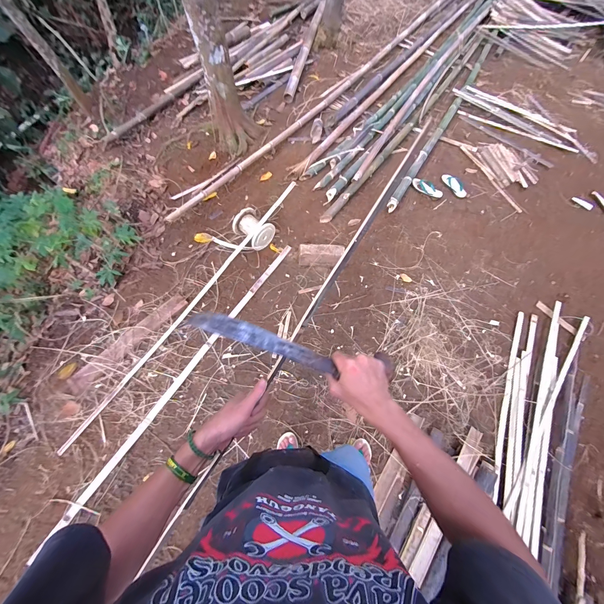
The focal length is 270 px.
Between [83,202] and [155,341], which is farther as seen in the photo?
[83,202]

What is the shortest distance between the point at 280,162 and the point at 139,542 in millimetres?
2212

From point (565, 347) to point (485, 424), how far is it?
2.445ft

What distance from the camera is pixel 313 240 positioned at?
1860mm

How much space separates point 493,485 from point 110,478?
1.77 metres

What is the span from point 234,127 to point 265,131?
329mm

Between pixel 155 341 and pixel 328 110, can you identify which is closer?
pixel 155 341

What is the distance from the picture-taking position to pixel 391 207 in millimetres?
1938

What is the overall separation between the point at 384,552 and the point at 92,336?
1.82 meters

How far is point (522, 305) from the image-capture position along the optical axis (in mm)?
1709

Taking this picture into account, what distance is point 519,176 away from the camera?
7.060 feet

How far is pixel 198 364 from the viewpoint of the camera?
1488 mm

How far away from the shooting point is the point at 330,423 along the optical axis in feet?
4.54

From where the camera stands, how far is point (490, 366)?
4.803 ft

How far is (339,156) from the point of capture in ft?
6.78

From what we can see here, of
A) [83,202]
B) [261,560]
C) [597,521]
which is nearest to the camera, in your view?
[261,560]

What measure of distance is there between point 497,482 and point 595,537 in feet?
1.60

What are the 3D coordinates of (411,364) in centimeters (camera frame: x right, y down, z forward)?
(59.2, 33.9, 146.8)

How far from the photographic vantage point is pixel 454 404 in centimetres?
142.6

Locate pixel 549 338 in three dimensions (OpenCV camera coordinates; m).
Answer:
(1.484, 0.217, 1.633)

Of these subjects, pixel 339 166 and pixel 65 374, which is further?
pixel 339 166

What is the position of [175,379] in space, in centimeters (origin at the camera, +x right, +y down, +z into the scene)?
(-67.7, 41.7, 145.8)

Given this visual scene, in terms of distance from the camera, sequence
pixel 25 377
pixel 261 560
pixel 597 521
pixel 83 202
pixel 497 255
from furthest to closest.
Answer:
pixel 83 202
pixel 497 255
pixel 25 377
pixel 597 521
pixel 261 560
